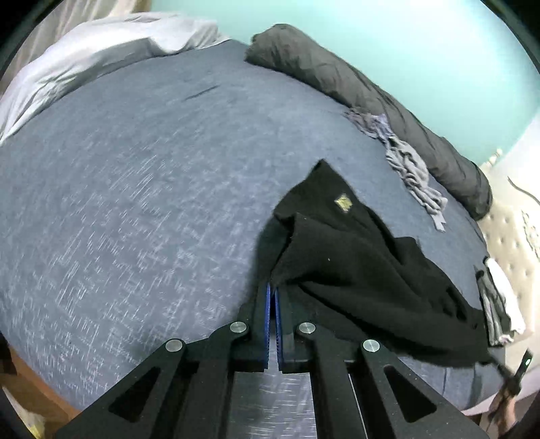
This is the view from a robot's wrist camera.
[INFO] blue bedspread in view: Y
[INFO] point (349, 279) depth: 23.3 cm
